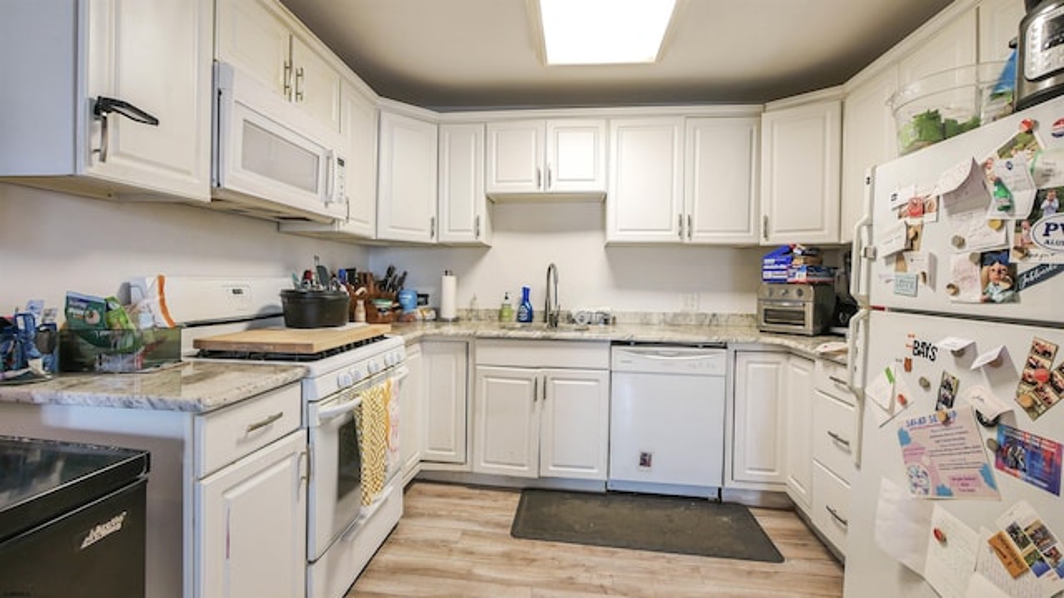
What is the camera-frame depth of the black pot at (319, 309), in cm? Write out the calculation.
Opposite edges: (282, 307), (349, 307)
Actual size parallel to the image plane ≈ 29.0 cm
Apparent size = 349 − 282 = 67 px
Focal length ≈ 430 px
Depth = focal length × actual size / apparent size = 430 × 29.0 / 67 = 186.1 cm
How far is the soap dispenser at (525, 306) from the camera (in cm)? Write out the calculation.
Opposite edges: (527, 285), (524, 323)
Actual size parallel to the image plane ≈ 25.7 cm
Apparent size = √((527 − 524)² + (323 − 285)²) = 38 px
Depth = focal length × actual size / apparent size = 430 × 25.7 / 38 = 290.8 cm
